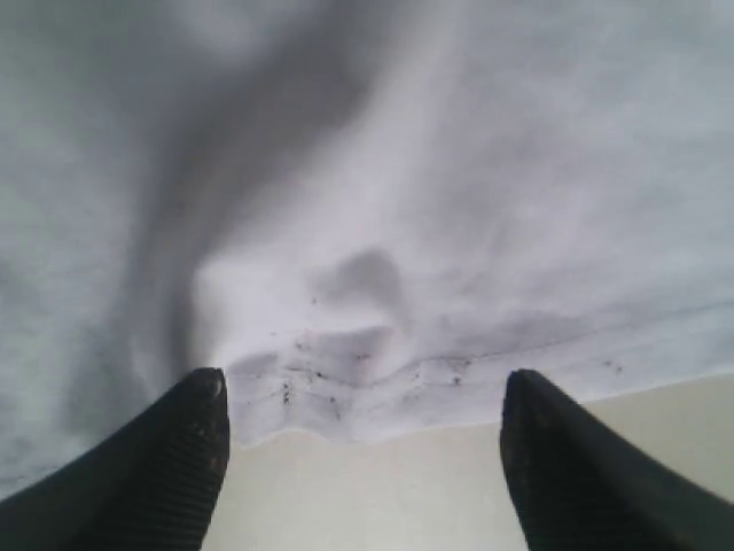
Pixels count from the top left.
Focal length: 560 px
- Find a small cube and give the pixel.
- I can't answer that: there isn't a small cube in the photo.
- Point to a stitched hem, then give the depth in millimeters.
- (459, 380), 154 mm
